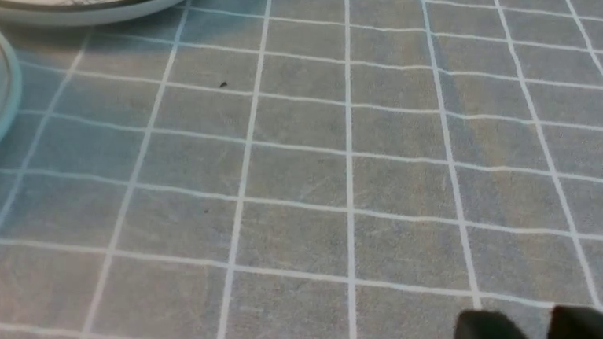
Measured in 3D, the distance from point (479, 75) to point (181, 191) is 19 centimeters.
Measured in 3D, the distance from point (297, 244) to point (174, 149) is 8 centimeters.
Measured in 3D, the distance from point (568, 336) to point (563, 301) is 21 centimeters.
From the camera's viewpoint, the closer of point (479, 75) and point (280, 264) is point (280, 264).
The camera is separated from point (297, 244) by 30 centimeters.
The camera sees point (174, 149) at a depth of 34 centimeters.
